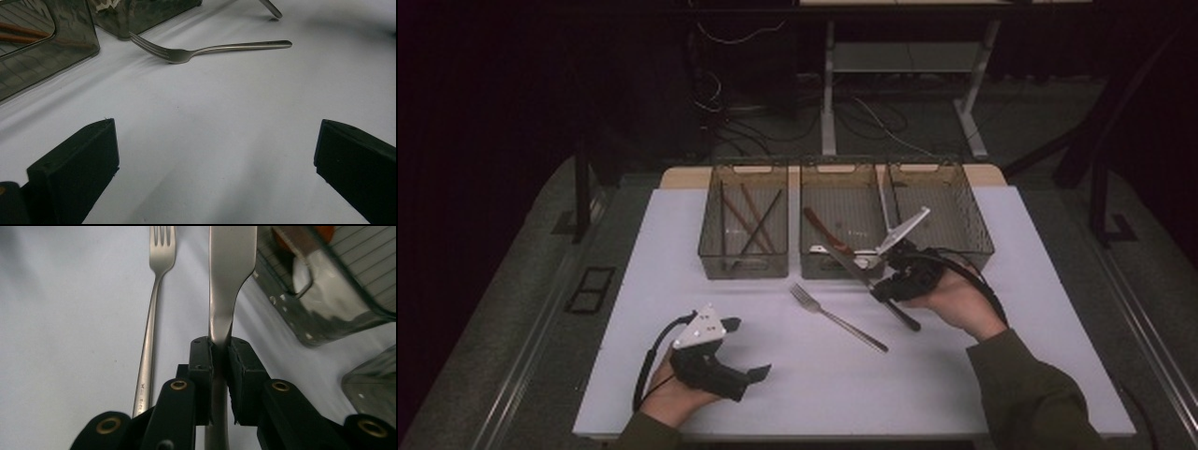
the knife located at (229,282) z distance from camera ... 89 millimetres
closer to camera (the surface at (381,242) vs the surface at (227,329)) ... the surface at (227,329)
more distant of the surface at (325,360) / the surface at (35,307) ... the surface at (35,307)
the surface at (160,431) depth (from camera) ... 49 millimetres
the surface at (362,404) distance from viewpoint ... 126 millimetres
